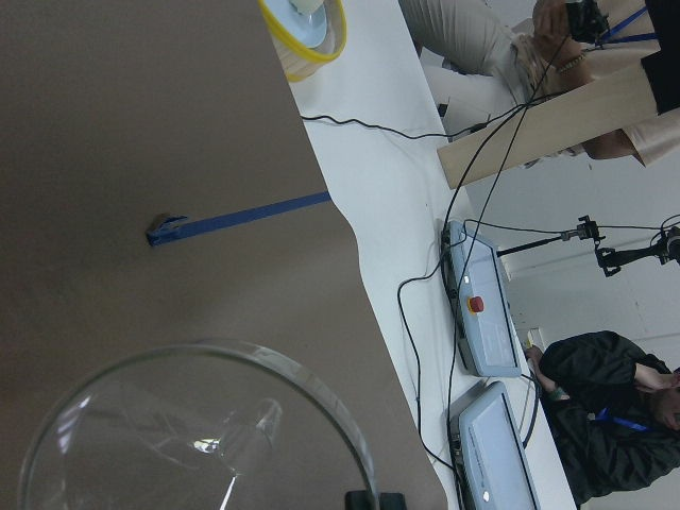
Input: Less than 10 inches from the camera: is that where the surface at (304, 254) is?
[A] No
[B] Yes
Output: A
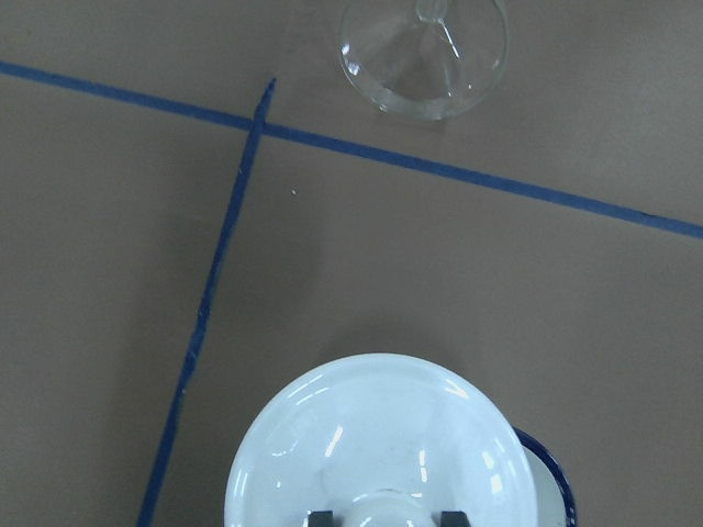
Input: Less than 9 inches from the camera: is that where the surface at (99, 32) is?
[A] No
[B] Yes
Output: A
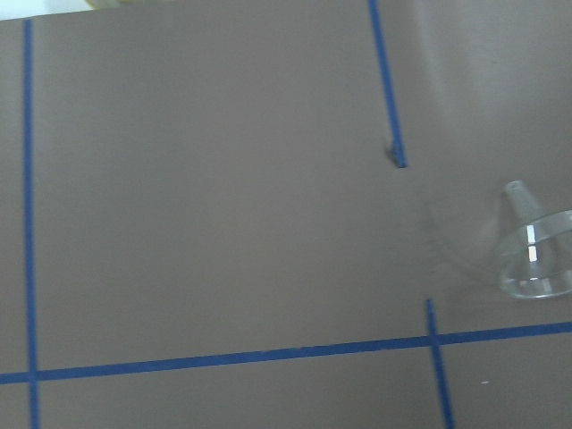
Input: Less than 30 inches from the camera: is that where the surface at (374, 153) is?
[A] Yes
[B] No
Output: A
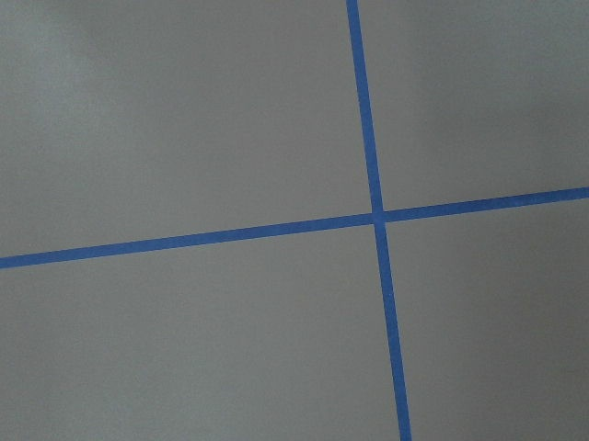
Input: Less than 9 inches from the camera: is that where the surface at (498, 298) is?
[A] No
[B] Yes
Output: A
